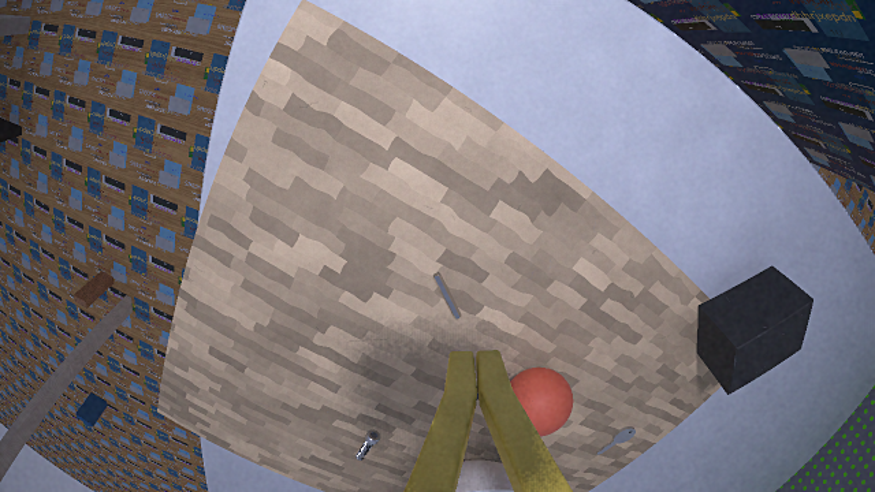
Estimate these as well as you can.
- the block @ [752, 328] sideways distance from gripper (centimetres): right: 21.2
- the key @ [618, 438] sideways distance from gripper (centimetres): right: 16.3
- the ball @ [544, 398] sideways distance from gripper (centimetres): right: 5.5
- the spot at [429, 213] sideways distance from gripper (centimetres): left: 2.0
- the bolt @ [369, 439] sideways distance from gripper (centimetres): left: 7.2
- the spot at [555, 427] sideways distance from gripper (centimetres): right: 6.5
